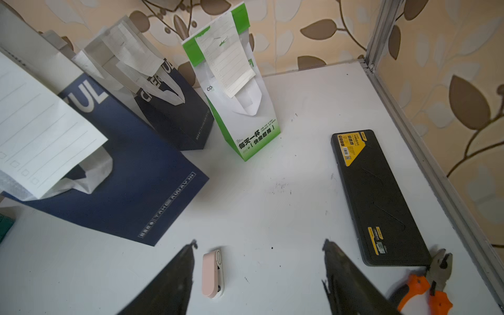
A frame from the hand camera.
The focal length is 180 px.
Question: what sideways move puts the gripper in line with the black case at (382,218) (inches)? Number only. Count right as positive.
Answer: +8.4

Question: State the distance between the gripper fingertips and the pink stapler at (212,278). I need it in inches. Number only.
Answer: 10.1

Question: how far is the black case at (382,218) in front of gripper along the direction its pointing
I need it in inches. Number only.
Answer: 6.4

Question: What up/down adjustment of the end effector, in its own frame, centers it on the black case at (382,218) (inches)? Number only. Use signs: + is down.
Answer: +5.4

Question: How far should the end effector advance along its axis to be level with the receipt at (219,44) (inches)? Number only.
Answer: 10.3

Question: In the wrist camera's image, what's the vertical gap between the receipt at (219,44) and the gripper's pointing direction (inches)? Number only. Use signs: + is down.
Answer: -4.3

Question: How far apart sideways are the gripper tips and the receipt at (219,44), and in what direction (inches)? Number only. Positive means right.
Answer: -2.4

